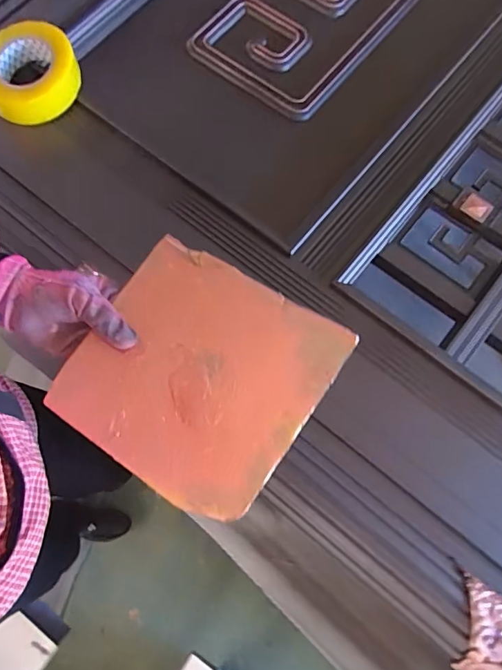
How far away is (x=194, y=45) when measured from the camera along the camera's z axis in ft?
2.294

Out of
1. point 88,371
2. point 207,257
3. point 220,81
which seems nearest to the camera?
point 88,371

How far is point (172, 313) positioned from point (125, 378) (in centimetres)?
6.4

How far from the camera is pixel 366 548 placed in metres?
0.488

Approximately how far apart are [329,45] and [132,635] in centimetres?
128.0

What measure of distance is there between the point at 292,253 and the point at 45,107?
14.87 inches

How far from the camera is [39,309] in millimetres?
340

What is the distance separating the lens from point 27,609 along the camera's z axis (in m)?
0.646

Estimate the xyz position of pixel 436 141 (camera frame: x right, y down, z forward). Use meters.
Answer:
(0.250, -0.268, 0.713)

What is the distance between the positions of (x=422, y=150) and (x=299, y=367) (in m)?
0.488

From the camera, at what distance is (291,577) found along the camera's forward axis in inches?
24.40

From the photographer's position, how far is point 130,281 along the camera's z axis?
378mm

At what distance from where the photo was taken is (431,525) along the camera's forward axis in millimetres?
529

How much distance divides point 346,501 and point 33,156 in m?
0.580

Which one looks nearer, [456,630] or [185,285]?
[185,285]

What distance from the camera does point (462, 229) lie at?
27.21 inches

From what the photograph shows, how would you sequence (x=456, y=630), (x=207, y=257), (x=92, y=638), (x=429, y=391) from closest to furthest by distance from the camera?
(x=207, y=257) < (x=456, y=630) < (x=429, y=391) < (x=92, y=638)

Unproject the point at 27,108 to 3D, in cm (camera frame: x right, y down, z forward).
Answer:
(-29.7, -29.8, 58.7)

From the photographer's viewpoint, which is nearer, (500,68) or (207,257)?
(207,257)

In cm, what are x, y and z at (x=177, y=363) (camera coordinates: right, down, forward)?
(-6.0, 2.3, 35.8)

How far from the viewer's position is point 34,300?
0.338 metres

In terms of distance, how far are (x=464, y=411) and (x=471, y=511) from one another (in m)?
0.110

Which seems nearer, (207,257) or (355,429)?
(207,257)
